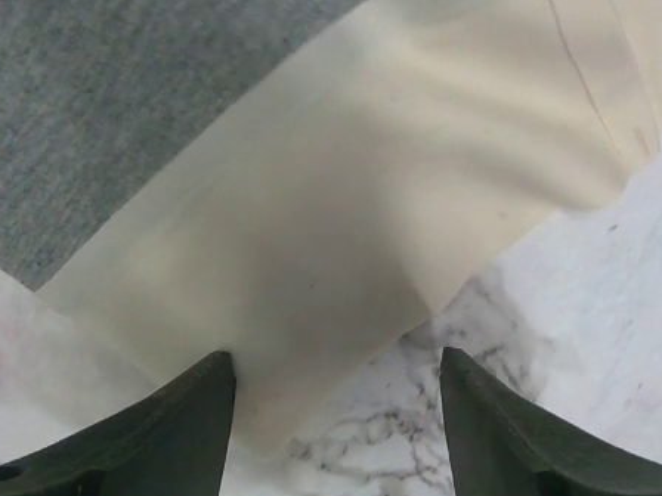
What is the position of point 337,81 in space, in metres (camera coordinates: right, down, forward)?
(0.002, -0.036, 0.129)

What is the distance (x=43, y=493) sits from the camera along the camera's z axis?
0.060 meters

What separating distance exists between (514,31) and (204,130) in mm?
72

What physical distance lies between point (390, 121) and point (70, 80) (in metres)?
0.068

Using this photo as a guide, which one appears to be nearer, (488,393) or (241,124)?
(488,393)

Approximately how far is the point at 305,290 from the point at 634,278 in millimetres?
94

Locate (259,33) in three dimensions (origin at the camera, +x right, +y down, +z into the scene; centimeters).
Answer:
(-1.5, -4.4, 12.3)

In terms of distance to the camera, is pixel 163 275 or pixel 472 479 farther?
pixel 163 275

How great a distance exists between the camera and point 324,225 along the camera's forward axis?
0.462 feet

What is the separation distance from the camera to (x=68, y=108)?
0.125m

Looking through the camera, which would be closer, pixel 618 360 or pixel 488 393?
pixel 488 393

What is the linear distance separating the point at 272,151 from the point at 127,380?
0.233 ft

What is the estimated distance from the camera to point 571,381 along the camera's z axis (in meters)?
0.171

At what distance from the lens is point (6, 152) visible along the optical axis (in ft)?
0.415

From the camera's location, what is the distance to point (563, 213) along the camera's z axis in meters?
0.150

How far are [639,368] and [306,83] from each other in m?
0.132

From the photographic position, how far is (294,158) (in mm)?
135

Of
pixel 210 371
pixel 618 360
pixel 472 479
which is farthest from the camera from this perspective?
pixel 618 360

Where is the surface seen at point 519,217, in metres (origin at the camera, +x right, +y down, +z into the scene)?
(0.049, -0.008, 0.149)

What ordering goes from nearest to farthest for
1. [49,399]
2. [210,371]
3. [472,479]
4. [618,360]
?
[472,479] → [210,371] → [49,399] → [618,360]

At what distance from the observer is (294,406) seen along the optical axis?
0.158m

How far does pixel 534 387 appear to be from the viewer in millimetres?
170

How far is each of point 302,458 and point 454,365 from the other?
6.6 cm
